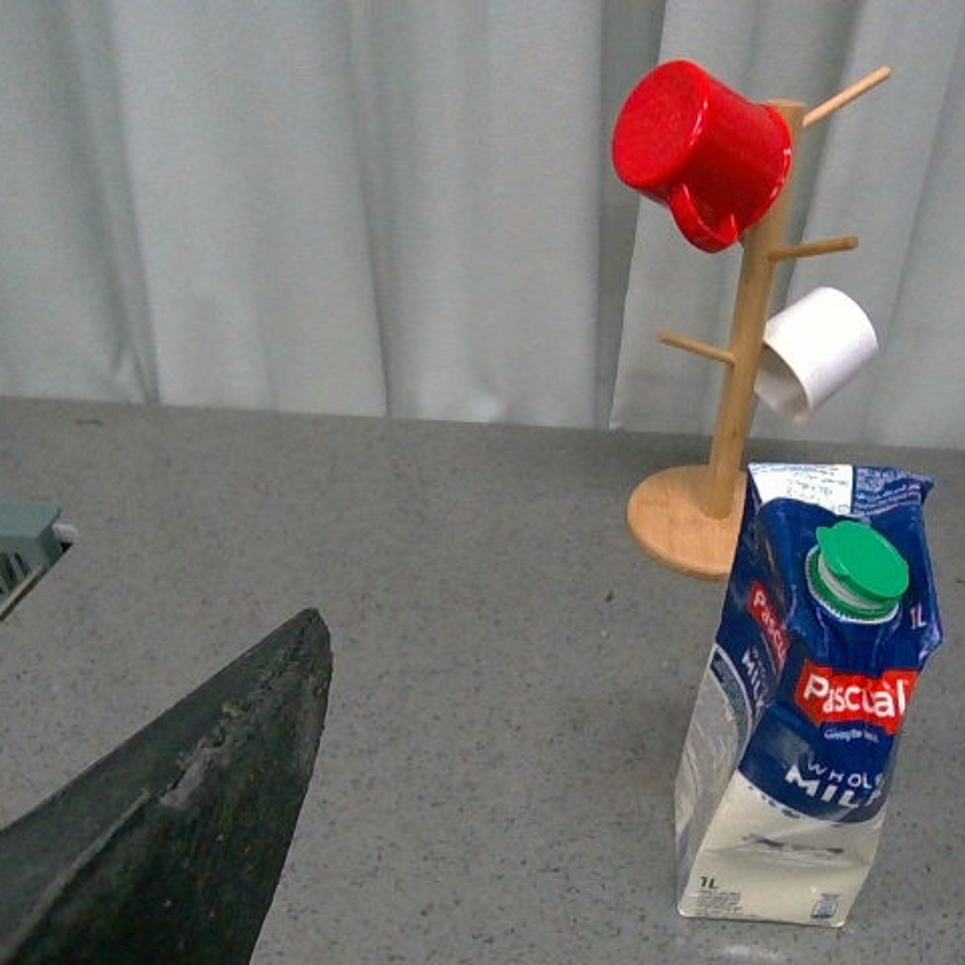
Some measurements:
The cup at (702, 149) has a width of 9.0 cm.
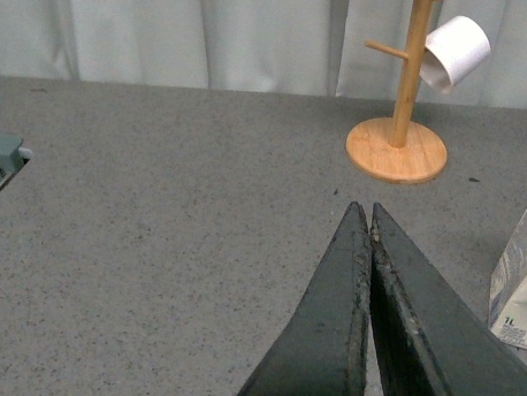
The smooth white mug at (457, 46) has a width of 6.2 cm.
